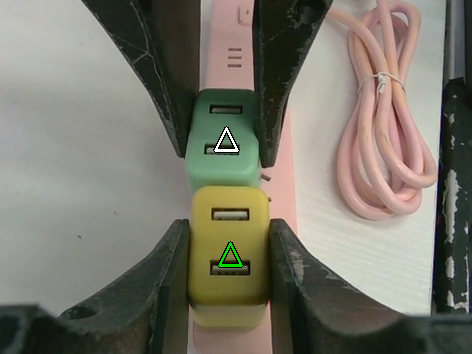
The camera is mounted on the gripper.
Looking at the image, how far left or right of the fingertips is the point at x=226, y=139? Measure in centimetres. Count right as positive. -0.2
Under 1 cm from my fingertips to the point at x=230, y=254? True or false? False
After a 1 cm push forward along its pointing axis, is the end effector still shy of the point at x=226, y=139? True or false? True
